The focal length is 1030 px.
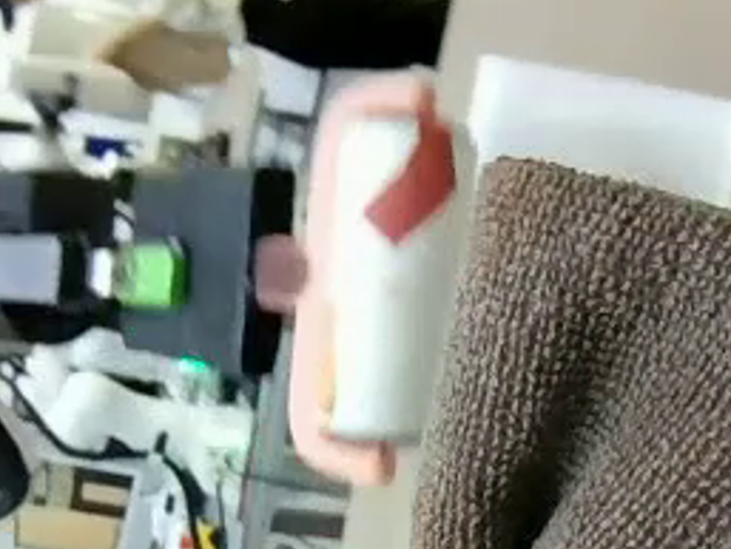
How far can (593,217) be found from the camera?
12.2cm

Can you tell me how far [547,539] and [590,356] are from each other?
22 millimetres

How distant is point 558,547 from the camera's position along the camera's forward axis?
0.379ft

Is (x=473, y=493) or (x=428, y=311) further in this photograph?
(x=428, y=311)

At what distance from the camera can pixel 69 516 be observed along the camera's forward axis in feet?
9.552

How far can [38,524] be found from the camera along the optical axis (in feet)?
9.542

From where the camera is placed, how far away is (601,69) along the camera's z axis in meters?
0.528

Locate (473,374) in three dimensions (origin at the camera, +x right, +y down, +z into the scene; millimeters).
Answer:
(13, 12, 126)

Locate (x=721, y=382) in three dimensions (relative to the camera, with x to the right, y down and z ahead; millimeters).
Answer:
(40, 12, 112)

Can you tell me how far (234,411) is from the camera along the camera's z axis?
2.203 metres

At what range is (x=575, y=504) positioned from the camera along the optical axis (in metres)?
0.117

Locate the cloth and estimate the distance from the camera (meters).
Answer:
(627, 425), 0.116 meters

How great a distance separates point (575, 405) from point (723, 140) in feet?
0.910

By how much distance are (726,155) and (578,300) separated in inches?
10.71

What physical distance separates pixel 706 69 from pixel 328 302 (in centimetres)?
20.1

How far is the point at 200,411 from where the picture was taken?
217.1 centimetres
